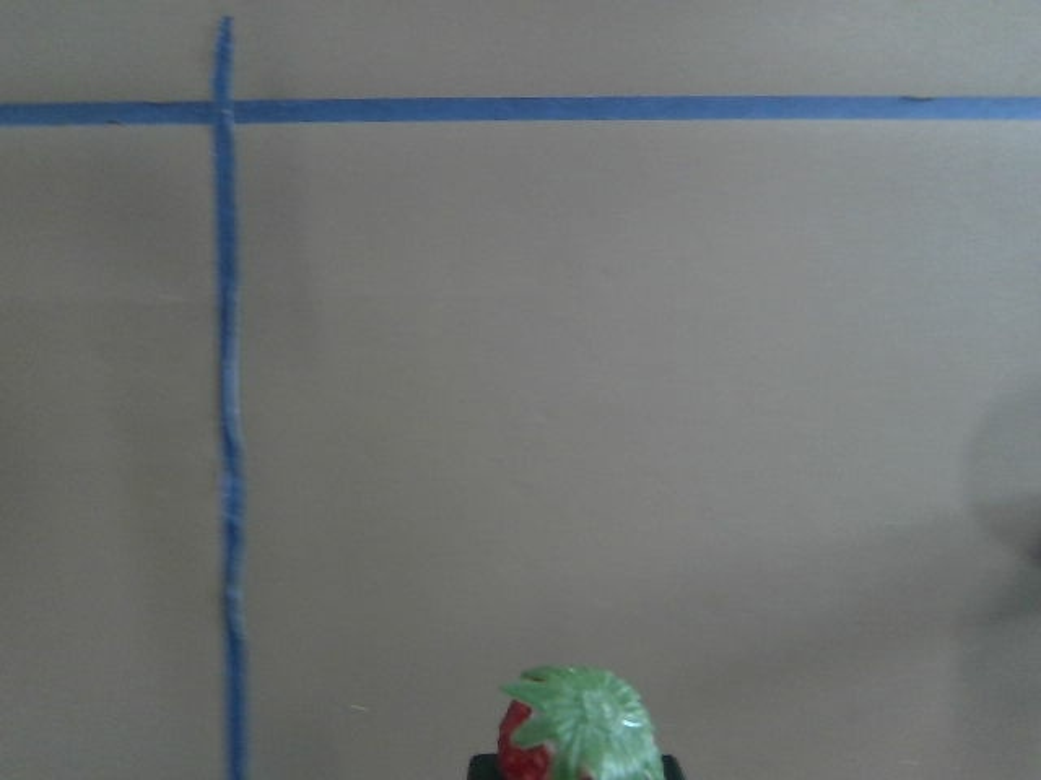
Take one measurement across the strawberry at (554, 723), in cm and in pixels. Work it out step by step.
Actual span: about 3.2 cm
Edge pixels: (501, 723), (651, 723)
Span in pixels = 651 - 501 = 150 px
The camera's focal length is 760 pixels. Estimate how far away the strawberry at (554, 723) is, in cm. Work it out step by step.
Distance = focal length * actual span / span in pixels = 760 * 3.2 / 150 = 16.2 cm
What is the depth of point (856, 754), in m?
0.36
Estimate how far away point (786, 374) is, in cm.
34.3
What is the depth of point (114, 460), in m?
0.34
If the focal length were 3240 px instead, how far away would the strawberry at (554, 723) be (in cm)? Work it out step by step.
Distance = focal length * actual span / span in pixels = 3240 * 3.2 / 150 = 69.1 cm
